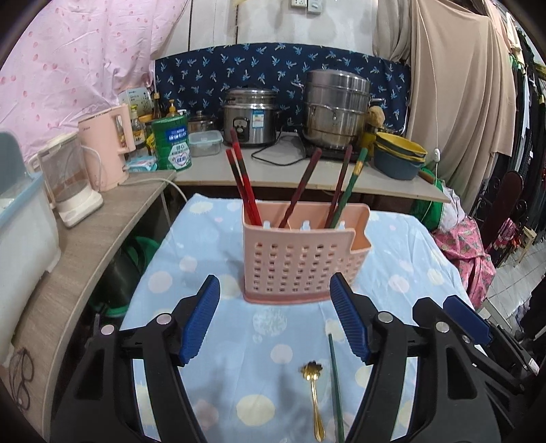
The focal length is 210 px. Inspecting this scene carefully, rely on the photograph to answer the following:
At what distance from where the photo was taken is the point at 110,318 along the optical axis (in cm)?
40.6

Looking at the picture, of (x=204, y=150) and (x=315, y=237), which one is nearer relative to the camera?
(x=315, y=237)

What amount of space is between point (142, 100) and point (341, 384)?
51.85 inches

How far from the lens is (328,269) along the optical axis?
27.9 cm

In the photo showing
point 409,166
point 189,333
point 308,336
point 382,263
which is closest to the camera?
point 189,333

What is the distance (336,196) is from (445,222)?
849 mm

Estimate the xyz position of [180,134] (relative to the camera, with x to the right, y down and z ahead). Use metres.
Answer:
(-0.298, -0.277, 0.584)

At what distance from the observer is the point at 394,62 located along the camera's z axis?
30.19 inches

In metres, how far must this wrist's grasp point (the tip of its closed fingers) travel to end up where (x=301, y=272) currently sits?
0.154

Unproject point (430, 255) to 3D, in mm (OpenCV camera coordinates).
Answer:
(393, 86, 415)

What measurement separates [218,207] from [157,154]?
33.3 centimetres

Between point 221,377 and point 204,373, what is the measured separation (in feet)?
0.077

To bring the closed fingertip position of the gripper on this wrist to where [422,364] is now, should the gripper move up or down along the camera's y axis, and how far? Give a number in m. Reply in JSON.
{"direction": "down", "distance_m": 0.025}

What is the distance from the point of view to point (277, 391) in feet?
0.656

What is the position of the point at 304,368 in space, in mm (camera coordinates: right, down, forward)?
(40, 195, 224)

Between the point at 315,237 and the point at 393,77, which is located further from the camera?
the point at 393,77

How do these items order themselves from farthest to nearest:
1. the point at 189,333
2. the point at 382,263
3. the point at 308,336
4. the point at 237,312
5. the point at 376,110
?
the point at 376,110
the point at 382,263
the point at 237,312
the point at 308,336
the point at 189,333

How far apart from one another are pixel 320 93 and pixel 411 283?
2.250 ft

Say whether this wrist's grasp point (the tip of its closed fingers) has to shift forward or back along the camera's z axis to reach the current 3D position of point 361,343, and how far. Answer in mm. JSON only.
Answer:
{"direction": "back", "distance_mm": 62}

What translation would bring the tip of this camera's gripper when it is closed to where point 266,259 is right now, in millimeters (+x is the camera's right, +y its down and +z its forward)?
(-9, 13, 127)

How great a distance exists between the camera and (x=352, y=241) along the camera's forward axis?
0.836ft

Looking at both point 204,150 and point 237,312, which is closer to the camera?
point 237,312

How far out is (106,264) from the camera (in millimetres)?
296

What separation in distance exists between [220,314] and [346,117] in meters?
0.747

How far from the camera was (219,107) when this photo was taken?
101.1 centimetres

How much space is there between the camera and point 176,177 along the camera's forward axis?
0.615m

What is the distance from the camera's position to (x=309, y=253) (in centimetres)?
25.4
